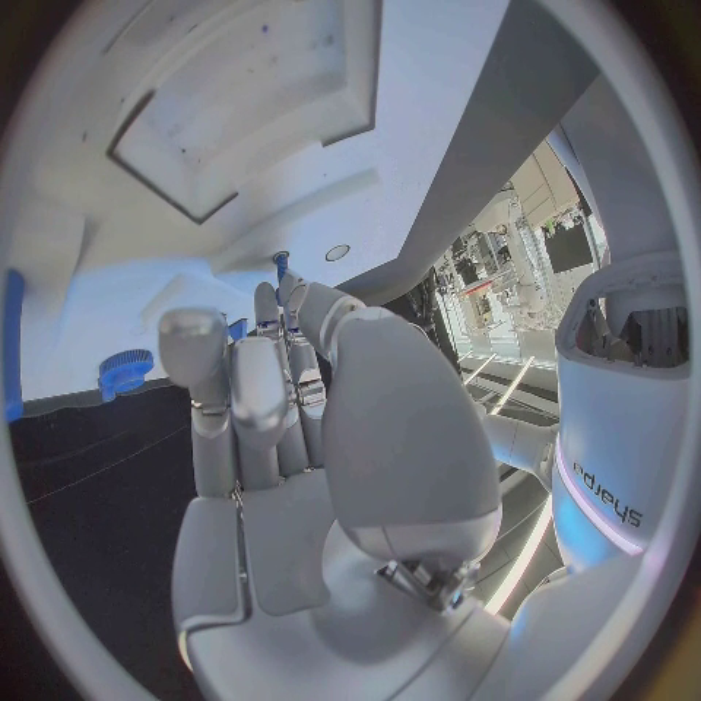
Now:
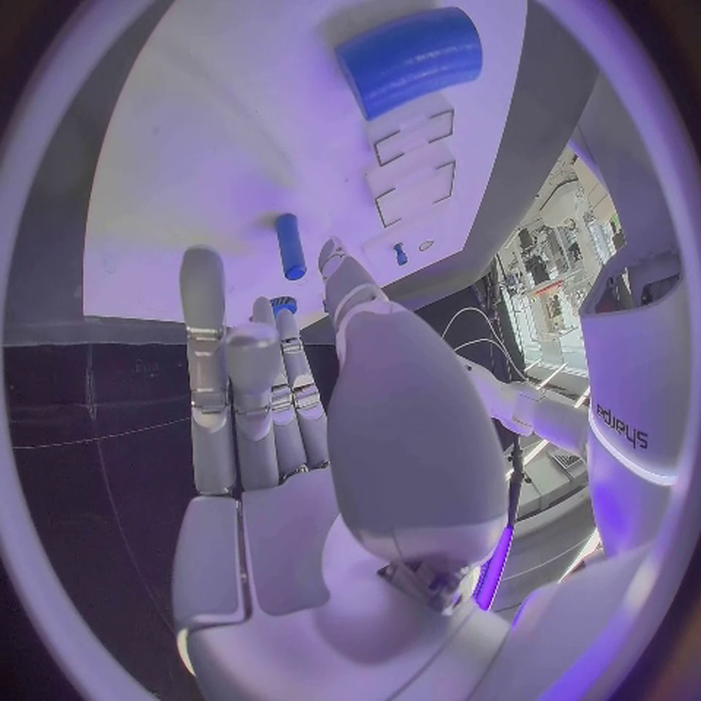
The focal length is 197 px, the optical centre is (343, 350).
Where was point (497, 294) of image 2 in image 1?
[433, 301]
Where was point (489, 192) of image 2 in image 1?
[448, 169]
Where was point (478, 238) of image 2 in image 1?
[419, 242]
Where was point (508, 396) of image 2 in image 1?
hidden
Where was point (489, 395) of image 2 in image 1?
hidden
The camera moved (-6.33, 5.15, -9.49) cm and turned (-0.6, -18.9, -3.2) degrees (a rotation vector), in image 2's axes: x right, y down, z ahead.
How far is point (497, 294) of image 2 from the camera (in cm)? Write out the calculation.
Match in image 1: (433, 301)
Lens distortion: too large to triangulate
Depth ~ 61.0 cm
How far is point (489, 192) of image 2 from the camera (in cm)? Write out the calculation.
Match in image 1: (448, 169)
Lens distortion: too large to triangulate
Depth ~ 17.4 cm
